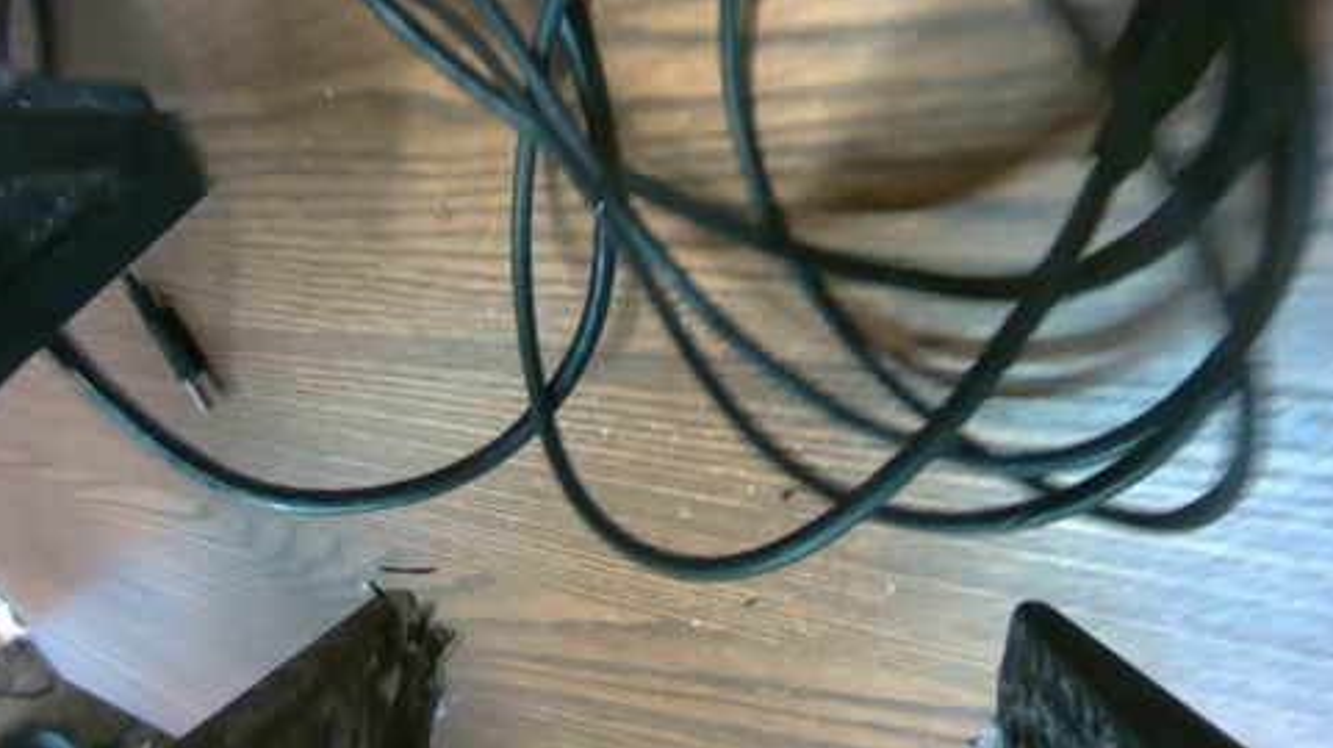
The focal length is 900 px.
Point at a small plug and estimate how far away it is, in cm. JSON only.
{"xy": [164, 322], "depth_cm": 32.0}
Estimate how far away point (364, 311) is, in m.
0.256
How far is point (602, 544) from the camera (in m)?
0.255
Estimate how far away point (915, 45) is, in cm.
14.2
